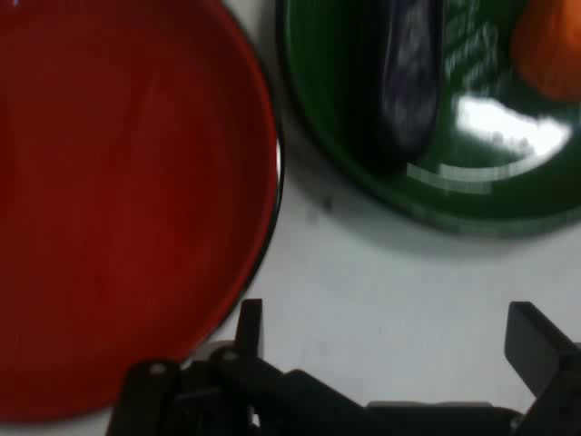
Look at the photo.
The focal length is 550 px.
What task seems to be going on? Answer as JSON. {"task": "moving food-like items between two dishes"}
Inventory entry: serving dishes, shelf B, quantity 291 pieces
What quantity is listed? The listed quantity is 291 pieces.
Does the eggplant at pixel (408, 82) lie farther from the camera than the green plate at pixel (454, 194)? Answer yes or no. No
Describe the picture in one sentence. A black gripper hovers over a white surface with a red dish on the left and a green dish on the upper right holding a dark purple elongated item and an orange item.
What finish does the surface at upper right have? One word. Glossy
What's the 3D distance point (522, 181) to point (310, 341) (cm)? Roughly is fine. 14 centimeters
